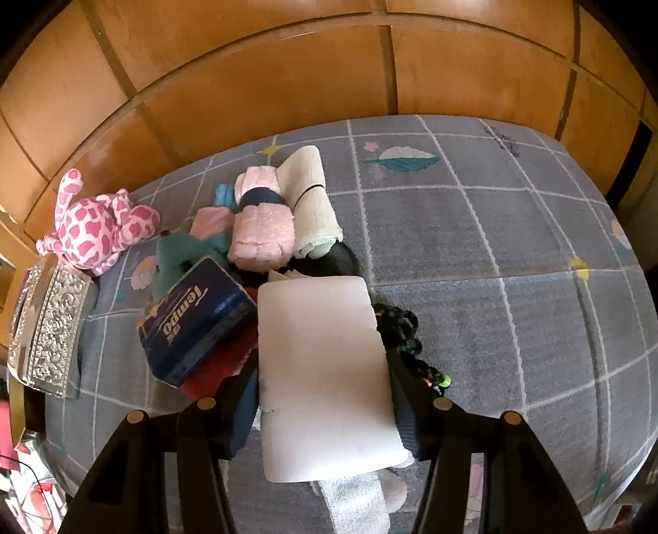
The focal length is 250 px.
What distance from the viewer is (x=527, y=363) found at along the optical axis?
0.131m

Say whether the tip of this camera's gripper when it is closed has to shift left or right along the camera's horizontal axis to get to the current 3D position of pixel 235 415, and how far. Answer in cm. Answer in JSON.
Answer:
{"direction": "left", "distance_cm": 3.0}

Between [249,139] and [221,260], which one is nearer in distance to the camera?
[221,260]

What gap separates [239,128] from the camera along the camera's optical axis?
0.332 m

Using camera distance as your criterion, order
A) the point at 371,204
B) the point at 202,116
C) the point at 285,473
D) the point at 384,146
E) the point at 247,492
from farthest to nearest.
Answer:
the point at 202,116 > the point at 384,146 > the point at 371,204 > the point at 247,492 > the point at 285,473

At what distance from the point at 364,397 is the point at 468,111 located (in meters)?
0.449

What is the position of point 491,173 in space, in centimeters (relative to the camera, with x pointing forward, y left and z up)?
(21.6, -18.8, 12.6)

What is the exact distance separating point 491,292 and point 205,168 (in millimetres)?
385

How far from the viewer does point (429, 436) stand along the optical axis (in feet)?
0.212

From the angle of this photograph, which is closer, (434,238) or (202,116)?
(434,238)

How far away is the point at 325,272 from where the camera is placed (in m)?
0.193

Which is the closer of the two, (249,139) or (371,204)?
(371,204)

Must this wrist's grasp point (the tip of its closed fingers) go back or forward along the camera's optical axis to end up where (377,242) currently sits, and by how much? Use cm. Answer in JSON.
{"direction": "forward", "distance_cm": 7.2}

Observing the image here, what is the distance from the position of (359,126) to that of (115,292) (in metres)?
0.391

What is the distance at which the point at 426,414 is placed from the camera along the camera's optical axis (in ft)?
0.234

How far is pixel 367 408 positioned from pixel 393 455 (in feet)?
0.076

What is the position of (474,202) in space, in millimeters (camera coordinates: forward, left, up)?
(202, -145, 81)

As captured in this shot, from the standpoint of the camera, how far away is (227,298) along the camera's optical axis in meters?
0.129

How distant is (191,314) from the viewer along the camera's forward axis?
0.408 feet

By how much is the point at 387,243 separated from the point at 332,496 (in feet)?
0.590

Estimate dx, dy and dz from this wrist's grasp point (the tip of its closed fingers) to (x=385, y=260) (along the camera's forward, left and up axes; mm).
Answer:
(63, -47, 57)

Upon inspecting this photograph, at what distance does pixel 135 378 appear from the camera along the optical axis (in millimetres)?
182

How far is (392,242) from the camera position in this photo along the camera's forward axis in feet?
0.653

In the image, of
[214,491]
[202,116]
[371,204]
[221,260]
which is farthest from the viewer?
[202,116]

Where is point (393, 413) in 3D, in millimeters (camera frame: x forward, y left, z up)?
(91, -28, -52)

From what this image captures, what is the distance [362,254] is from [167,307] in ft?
0.485

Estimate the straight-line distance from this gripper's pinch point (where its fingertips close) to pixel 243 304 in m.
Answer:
0.053
